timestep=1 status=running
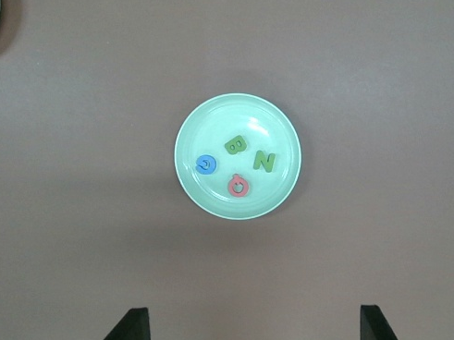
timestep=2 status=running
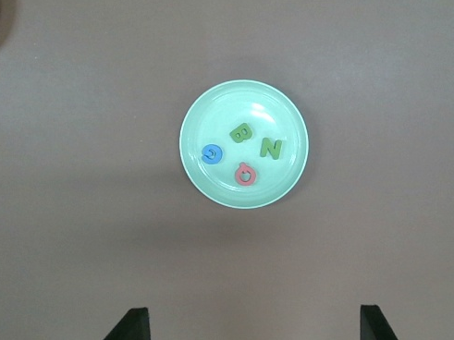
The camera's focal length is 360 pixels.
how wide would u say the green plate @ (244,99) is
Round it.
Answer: 20 cm.
